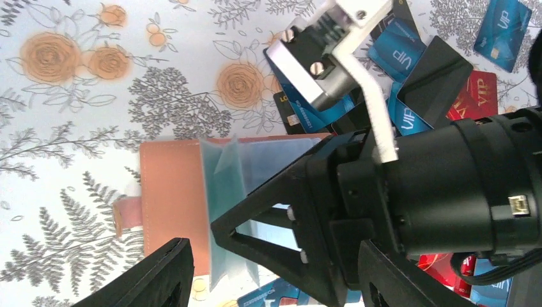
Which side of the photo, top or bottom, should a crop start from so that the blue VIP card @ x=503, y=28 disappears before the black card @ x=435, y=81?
top
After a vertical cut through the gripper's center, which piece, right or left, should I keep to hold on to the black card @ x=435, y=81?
right
